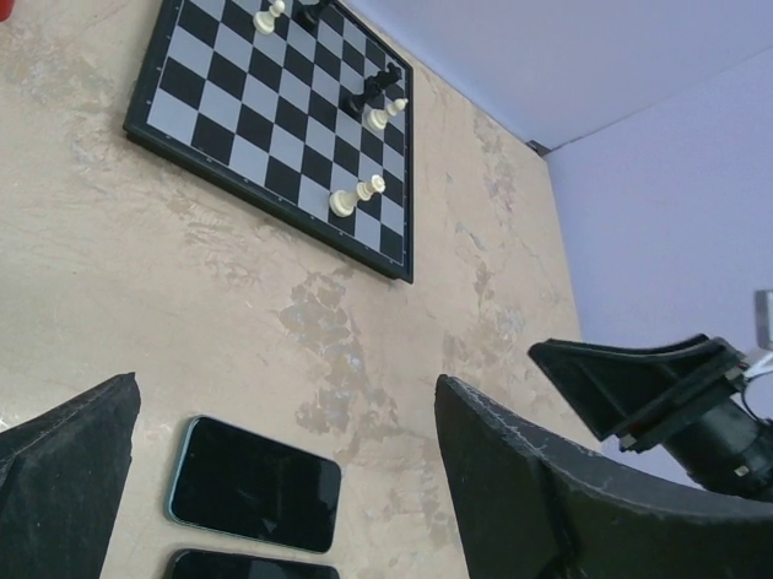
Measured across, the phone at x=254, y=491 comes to seven centimetres.
